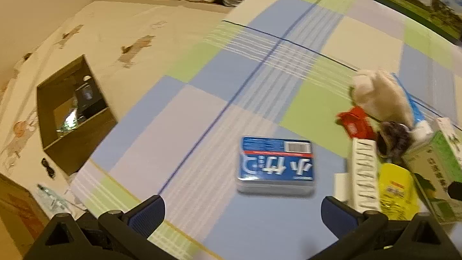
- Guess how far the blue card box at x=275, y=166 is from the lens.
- 24 centimeters
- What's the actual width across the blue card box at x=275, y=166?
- 8 centimeters
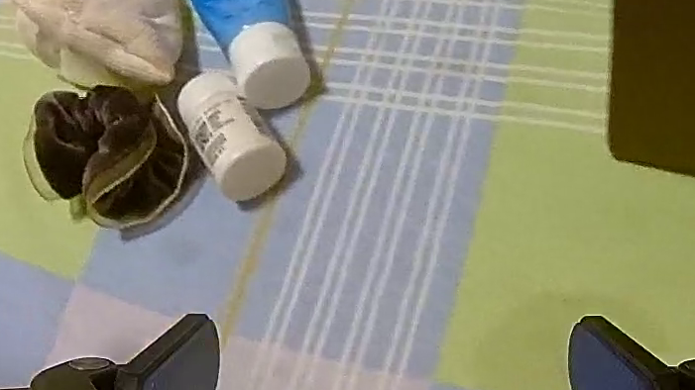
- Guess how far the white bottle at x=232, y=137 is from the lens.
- 26 centimeters
